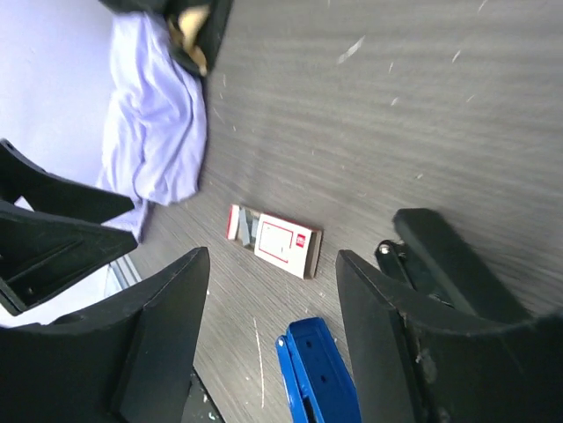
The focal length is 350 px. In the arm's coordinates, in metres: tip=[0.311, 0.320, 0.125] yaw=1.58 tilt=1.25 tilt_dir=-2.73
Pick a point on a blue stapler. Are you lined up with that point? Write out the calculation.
Blue stapler: at (319, 385)
Going straight down, the gripper lands at: (401, 264)
Error right in the picture ≈ -0.053 m
Error up in the picture ≈ -0.080 m
Picture right, in the arm's axes = (cos(yaw), sin(yaw)) = (cos(1.58), sin(1.58)) = (-0.009, 1.000)
Picture up, in the arm's axes = (-sin(yaw), cos(yaw)) = (-1.000, -0.009)
Move = error right × picture right + error up × picture up = -0.053 × (-0.009, 1.000) + (-0.080) × (-1.000, -0.009) = (0.080, -0.052) m
Goal = tip + move = (0.311, 0.320) + (0.080, -0.052) = (0.391, 0.268) m
Length of the move = √(0.080² + (-0.052)²) = 0.095 m
Lined up (within 0.02 m)? 0.095 ≥ 0.02, so no
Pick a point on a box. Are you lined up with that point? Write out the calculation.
Box: at (288, 244)
Going straight down, the gripper lands at: (401, 264)
Error right in the picture ≈ -0.092 m
Error up in the picture ≈ 0.019 m
Picture right, in the arm's axes = (cos(yaw), sin(yaw)) = (cos(1.58), sin(1.58)) = (-0.009, 1.000)
Picture up, in the arm's axes = (-sin(yaw), cos(yaw)) = (-1.000, -0.009)
Move = error right × picture right + error up × picture up = -0.092 × (-0.009, 1.000) + 0.019 × (-1.000, -0.009) = (-0.018, -0.092) m
Goal = tip + move = (0.311, 0.320) + (-0.018, -0.092) = (0.293, 0.228) m
Length of the move = √((-0.018)² + (-0.092)²) = 0.094 m
Lined up (within 0.02 m)? 0.094 ≥ 0.02, so no
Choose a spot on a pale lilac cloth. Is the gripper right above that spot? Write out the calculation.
Pale lilac cloth: at (155, 129)
Going straight down, the gripper lands at: (401, 264)
Error right in the picture ≈ -0.303 m
Error up in the picture ≈ 0.180 m
Picture right, in the arm's axes = (cos(yaw), sin(yaw)) = (cos(1.58), sin(1.58)) = (-0.009, 1.000)
Picture up, in the arm's axes = (-sin(yaw), cos(yaw)) = (-1.000, -0.009)
Move = error right × picture right + error up × picture up = -0.303 × (-0.009, 1.000) + 0.180 × (-1.000, -0.009) = (-0.177, -0.305) m
Goal = tip + move = (0.311, 0.320) + (-0.177, -0.305) = (0.134, 0.015) m
Length of the move = √((-0.177)² + (-0.305)²) = 0.353 m
Lined up (within 0.02 m)? 0.353 ≥ 0.02, so no
